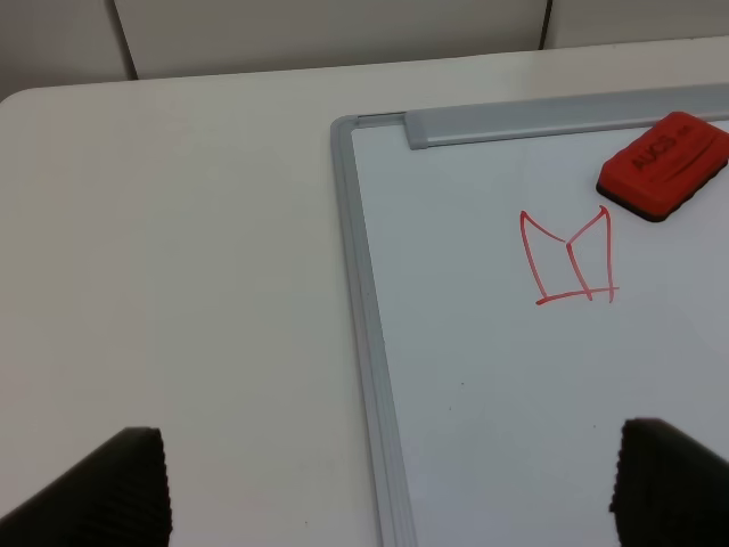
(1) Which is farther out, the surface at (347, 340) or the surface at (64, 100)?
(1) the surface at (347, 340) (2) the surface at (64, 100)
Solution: 2
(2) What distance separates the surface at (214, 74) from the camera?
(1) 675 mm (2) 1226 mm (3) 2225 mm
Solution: 1
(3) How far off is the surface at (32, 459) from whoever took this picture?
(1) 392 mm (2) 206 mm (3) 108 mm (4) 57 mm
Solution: 1
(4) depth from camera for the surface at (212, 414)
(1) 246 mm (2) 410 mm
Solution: 2
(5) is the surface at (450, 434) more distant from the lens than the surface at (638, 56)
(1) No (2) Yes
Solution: 1
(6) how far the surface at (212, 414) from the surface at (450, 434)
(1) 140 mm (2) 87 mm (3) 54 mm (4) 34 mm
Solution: 1
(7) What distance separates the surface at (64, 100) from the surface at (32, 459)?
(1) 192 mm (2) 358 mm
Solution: 2
